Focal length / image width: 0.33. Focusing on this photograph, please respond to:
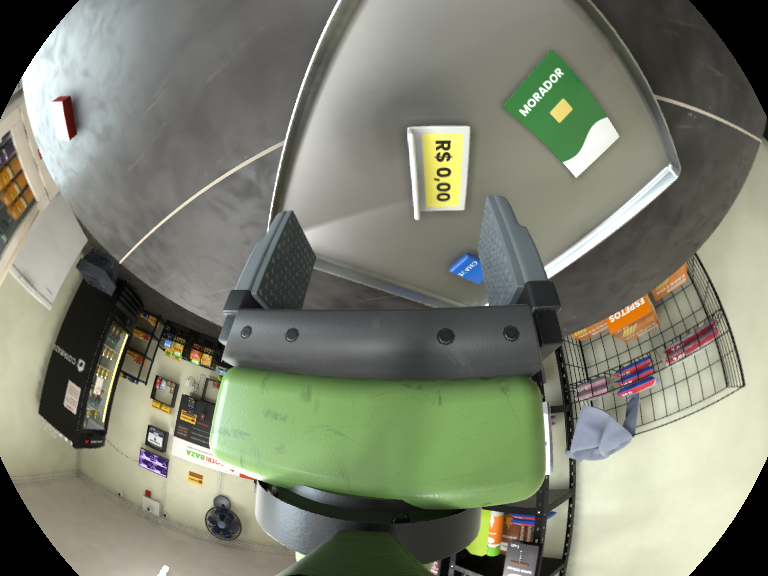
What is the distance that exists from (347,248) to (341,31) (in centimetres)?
18.3

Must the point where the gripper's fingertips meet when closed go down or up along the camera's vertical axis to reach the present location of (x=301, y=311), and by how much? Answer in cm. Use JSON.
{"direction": "down", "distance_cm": 3.8}

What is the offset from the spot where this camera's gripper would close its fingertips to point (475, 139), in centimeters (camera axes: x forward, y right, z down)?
(1.0, 5.7, -6.6)

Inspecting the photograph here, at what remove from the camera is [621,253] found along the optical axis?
21.2 centimetres

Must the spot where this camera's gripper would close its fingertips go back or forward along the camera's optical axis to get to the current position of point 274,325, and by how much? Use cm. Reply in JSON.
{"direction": "back", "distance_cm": 5.5}

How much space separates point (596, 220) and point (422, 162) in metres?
0.17

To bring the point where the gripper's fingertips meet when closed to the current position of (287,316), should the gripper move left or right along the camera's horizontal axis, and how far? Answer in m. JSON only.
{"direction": "left", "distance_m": 0.033}

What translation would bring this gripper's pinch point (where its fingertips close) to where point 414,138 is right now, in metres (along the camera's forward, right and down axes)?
(0.004, 0.015, -0.058)

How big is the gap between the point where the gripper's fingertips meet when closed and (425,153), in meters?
0.07

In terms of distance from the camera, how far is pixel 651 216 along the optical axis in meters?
0.16

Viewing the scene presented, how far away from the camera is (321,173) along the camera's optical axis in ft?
0.56

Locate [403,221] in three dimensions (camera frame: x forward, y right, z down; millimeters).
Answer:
(205, 16, -55)

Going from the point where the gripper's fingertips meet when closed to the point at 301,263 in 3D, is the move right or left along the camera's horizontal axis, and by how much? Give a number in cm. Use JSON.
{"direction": "left", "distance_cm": 4.7}

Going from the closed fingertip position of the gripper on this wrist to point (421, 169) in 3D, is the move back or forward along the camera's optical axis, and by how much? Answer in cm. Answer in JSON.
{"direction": "forward", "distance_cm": 3.1}

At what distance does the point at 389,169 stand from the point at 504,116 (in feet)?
0.29

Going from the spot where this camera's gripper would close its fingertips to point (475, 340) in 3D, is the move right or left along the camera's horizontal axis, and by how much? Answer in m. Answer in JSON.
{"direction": "right", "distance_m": 0.020}

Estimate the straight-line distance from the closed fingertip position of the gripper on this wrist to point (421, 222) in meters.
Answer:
0.09

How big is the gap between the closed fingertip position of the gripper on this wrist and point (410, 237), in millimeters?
96

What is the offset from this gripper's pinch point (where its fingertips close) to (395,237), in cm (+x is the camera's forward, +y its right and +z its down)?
(9.4, 0.7, -1.4)

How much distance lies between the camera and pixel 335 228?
0.22 meters
